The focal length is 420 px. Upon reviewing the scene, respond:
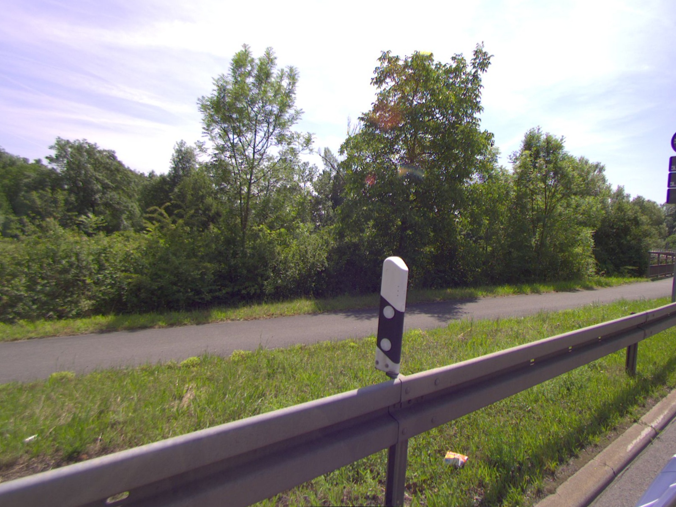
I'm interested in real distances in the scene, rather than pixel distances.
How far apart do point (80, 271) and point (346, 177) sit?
6322 millimetres

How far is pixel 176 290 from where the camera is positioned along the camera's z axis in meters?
9.37

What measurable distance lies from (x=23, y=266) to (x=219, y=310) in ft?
14.4

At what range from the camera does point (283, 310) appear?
8.80 metres

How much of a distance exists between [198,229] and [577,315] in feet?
30.1

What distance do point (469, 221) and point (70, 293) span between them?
10.2 meters

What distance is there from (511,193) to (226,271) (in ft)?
33.4

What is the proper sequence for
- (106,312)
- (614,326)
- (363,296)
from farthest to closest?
(363,296) → (106,312) → (614,326)

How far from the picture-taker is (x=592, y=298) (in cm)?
1121

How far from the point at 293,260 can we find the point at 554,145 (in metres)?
11.6

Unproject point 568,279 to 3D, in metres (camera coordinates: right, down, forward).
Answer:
(8.22, 0.88, 14.68)

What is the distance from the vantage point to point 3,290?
26.9ft

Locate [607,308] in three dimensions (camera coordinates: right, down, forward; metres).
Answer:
(5.81, 1.14, 8.89)

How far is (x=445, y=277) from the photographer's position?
45.0ft

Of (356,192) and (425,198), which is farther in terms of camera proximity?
(356,192)

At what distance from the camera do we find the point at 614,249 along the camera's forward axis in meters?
46.7

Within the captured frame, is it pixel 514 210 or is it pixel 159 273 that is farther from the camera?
pixel 514 210

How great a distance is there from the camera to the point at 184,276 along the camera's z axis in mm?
9041

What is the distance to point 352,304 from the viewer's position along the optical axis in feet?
31.3

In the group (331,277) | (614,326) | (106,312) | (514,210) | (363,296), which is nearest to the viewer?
(614,326)

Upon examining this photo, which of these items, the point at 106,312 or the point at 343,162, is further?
the point at 343,162

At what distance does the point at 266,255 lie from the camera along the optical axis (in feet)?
33.6

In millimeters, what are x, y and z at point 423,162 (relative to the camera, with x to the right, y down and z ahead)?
(2387, -2449, 11596)
